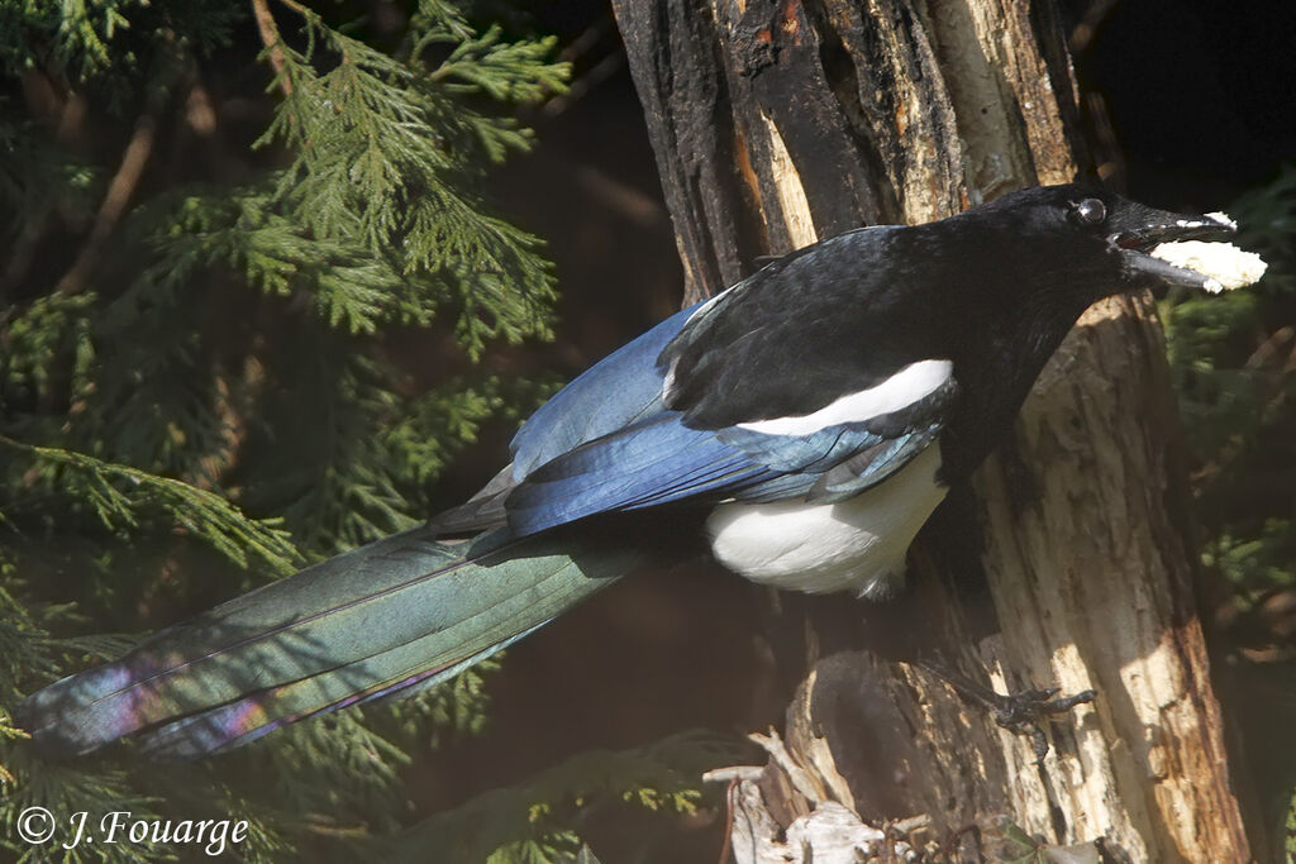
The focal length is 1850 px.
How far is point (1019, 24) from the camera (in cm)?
66.6
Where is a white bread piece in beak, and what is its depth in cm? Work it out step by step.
Location: (1215, 263)
Endpoints: (1153, 249), (1263, 273)
Size in the image = √((1263 - 1153)² + (273 - 249)²) = 113 px
True size ≈ 3.7 cm
Distance = focal length · true size / size in the image = 1850 · 3.7 / 113 = 60.6 cm
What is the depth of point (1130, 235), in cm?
61.9
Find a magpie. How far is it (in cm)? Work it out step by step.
Location: (680, 448)
Endpoints: (44, 748), (1224, 222)
Size in the image = √((1224 - 44)² + (748 - 222)²) = 1292 px
True size ≈ 43.6 cm
Distance = focal length · true size / size in the image = 1850 · 43.6 / 1292 = 62.4 cm
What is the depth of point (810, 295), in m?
0.626
